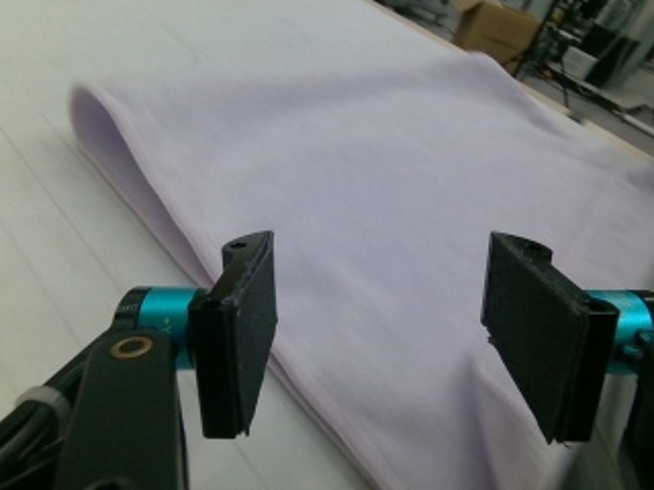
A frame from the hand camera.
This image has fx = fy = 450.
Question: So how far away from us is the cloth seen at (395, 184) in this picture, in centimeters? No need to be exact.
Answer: about 26 cm

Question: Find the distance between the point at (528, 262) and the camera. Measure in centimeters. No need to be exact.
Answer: about 9 cm

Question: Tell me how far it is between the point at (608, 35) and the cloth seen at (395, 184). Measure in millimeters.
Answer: about 3418 mm

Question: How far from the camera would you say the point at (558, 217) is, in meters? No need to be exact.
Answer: about 0.29 m

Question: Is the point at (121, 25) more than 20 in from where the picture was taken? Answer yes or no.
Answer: no

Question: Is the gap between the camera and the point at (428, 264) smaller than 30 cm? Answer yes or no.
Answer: yes

